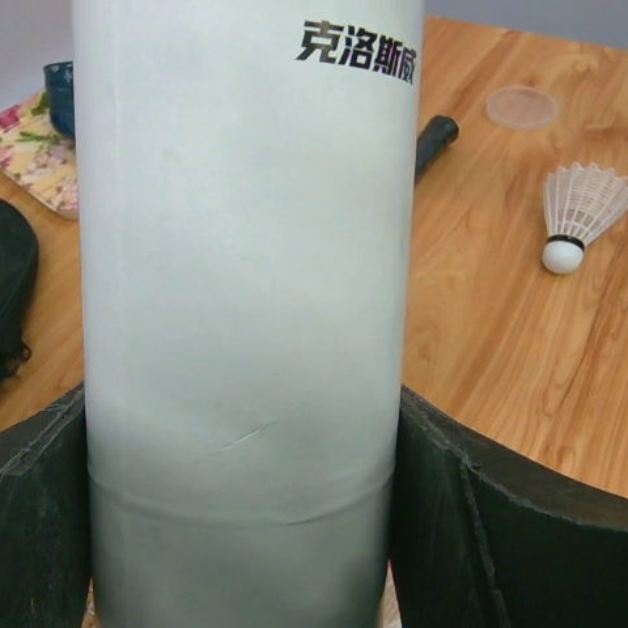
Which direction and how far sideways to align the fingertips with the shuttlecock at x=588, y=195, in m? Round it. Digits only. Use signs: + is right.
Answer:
0.25
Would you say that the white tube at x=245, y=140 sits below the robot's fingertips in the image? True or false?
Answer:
False
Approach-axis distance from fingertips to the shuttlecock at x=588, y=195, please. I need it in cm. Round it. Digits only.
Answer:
25
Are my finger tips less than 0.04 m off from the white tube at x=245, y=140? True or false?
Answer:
False
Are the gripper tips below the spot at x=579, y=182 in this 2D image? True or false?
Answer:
True
